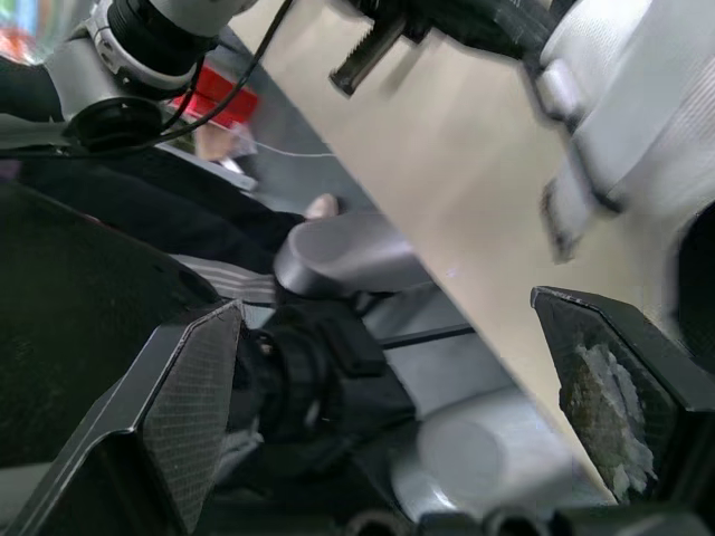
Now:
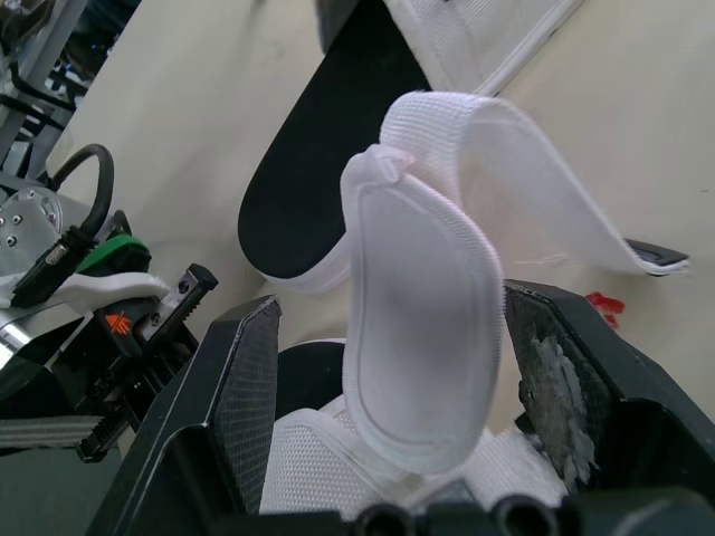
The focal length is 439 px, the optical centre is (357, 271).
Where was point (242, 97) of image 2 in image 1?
out of view
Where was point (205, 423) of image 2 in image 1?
on the gripper
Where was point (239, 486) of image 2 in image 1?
on the gripper
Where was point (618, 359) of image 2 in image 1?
on the gripper
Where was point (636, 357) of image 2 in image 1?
on the gripper
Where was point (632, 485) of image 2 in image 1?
on the gripper
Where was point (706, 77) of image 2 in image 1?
out of view
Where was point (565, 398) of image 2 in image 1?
on the gripper
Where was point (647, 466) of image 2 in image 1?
on the gripper
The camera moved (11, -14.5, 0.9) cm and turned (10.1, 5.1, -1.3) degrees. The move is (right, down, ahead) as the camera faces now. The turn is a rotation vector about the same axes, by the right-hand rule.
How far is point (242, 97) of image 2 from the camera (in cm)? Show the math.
Match in image 1: out of view, so can't triangulate
Depth by eye ≈ 33.7 cm
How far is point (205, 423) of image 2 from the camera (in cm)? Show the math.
Match in image 1: it moves with the camera, so can't triangulate
Depth by eye ≈ 6.1 cm
